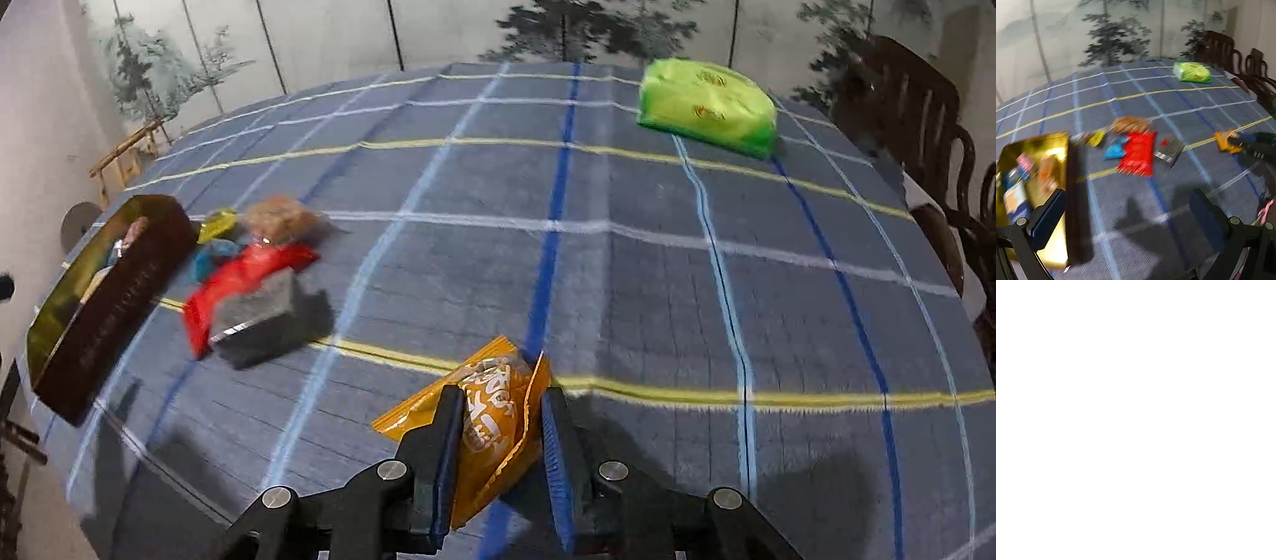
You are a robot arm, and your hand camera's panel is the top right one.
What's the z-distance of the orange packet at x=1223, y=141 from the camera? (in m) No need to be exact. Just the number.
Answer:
0.29
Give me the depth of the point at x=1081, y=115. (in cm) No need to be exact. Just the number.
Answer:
36
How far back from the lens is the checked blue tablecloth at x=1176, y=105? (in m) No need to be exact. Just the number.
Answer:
0.39
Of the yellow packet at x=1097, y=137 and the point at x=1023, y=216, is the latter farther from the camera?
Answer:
nope
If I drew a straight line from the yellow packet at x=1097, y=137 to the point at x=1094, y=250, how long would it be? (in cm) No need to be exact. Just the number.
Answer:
21
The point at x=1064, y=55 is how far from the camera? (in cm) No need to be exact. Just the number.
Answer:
85
